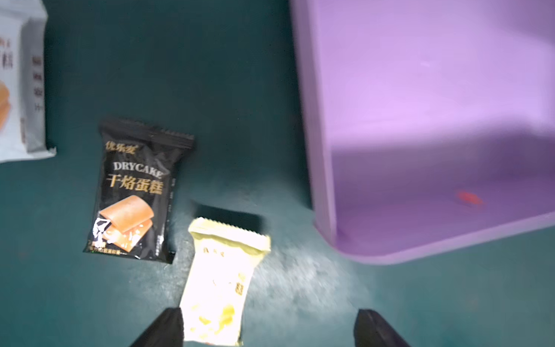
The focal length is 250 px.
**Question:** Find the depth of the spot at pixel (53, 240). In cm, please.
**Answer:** 15.4 centimeters

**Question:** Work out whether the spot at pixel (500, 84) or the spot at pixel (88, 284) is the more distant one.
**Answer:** The spot at pixel (500, 84)

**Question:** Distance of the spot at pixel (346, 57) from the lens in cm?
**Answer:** 17.3 centimeters

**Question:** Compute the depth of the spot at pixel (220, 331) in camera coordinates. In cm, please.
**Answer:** 16.0 centimeters

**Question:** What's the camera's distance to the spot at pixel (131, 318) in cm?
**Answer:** 16.6 centimeters

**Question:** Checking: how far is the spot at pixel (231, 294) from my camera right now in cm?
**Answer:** 15.9 centimeters

